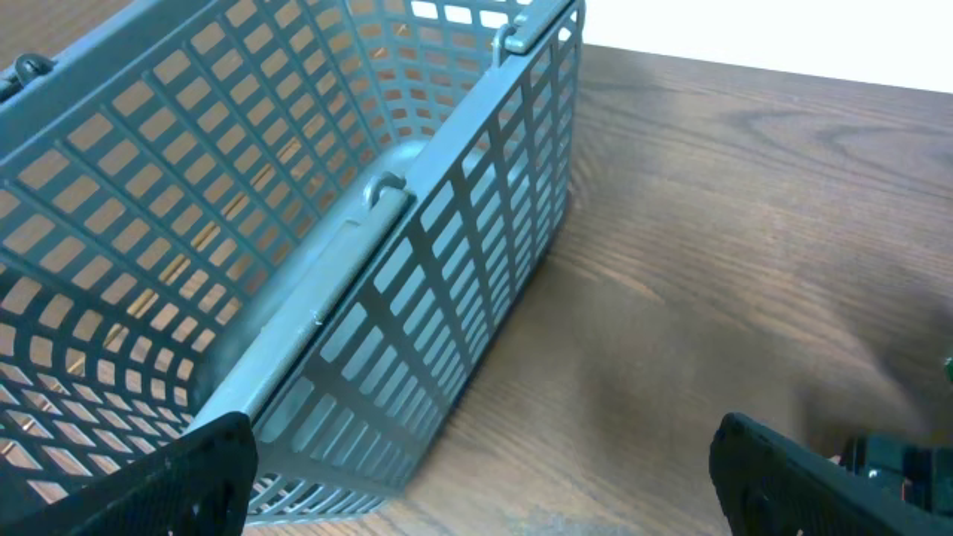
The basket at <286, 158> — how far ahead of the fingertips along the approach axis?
about 38.2 cm

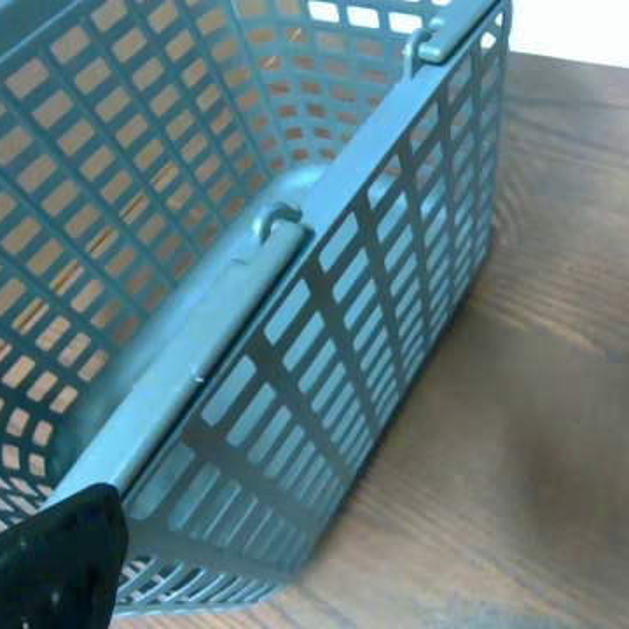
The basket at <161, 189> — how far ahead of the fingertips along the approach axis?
about 38.2 cm

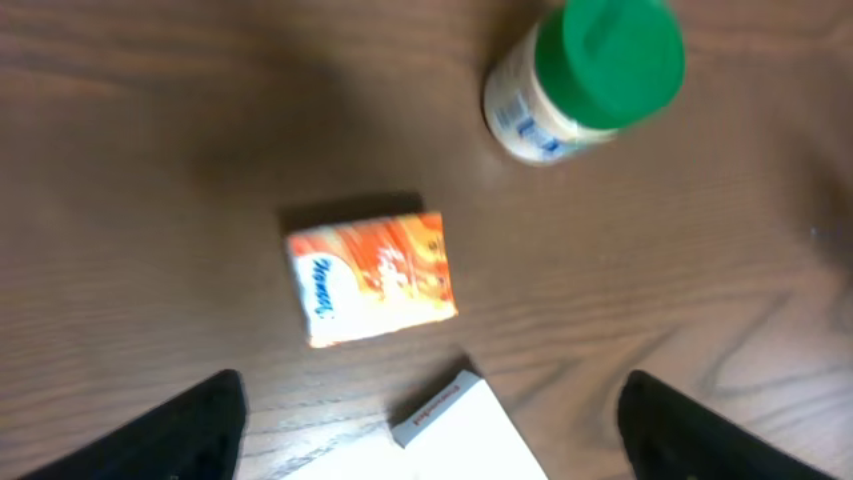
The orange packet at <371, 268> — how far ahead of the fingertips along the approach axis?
about 10.0 cm

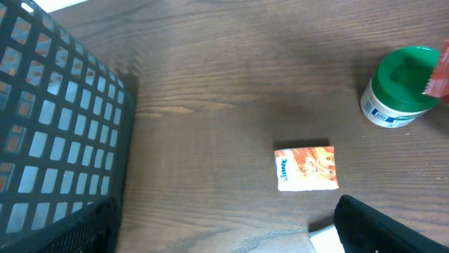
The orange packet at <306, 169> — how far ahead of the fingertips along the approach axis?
about 15.8 cm

